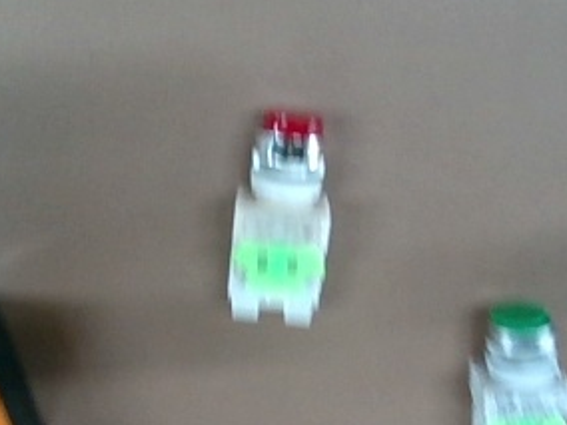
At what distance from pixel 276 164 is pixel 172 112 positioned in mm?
49

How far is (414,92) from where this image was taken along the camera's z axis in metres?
0.308

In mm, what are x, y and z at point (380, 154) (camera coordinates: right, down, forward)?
(39, -23, 314)

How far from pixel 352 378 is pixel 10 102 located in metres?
0.184

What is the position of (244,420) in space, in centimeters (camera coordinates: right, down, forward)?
(-1.8, 9.5, 34.7)

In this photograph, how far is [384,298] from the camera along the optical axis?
0.331 metres

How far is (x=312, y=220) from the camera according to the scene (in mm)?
296

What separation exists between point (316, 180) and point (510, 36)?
9.2 centimetres

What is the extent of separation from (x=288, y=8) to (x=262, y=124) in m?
0.044

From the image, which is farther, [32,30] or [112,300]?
[112,300]

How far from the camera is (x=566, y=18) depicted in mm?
300

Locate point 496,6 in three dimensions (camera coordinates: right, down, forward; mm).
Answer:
(80, -77, 299)

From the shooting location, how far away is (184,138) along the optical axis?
1.022 feet

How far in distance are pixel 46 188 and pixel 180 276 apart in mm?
66

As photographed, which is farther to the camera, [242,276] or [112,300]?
[112,300]

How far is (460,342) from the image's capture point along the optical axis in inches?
13.26

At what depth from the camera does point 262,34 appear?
30.1 cm

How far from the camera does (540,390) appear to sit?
1.039ft

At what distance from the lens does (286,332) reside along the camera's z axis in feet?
1.100

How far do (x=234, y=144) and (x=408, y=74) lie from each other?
2.87 inches
